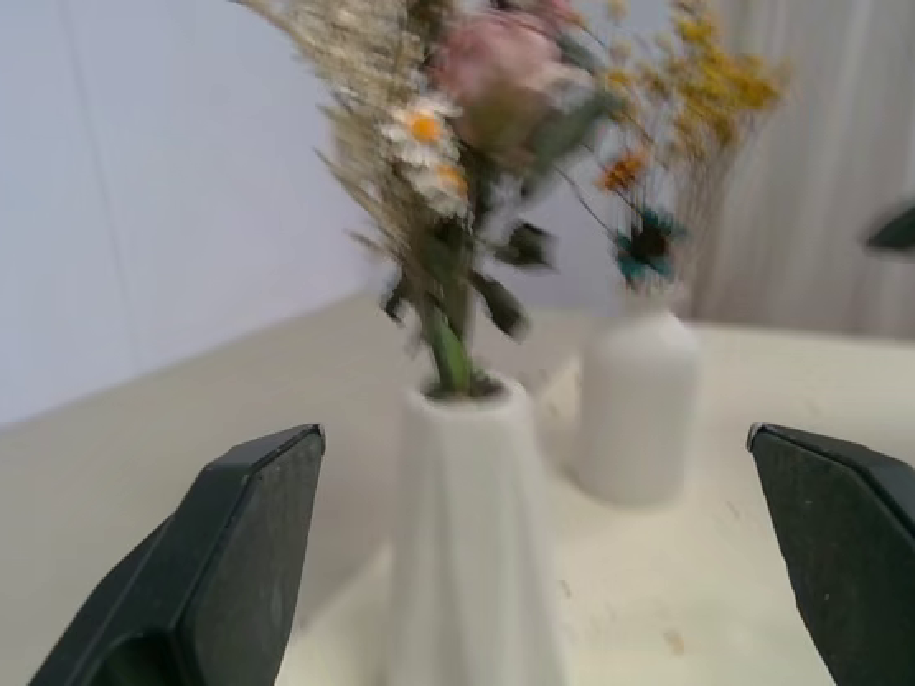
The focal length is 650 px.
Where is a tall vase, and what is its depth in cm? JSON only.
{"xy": [475, 675], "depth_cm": 22.9}
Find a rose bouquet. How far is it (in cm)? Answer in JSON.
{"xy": [457, 114], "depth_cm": 18.6}
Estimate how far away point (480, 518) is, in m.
0.21
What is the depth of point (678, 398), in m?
0.41
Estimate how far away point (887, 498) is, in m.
0.07
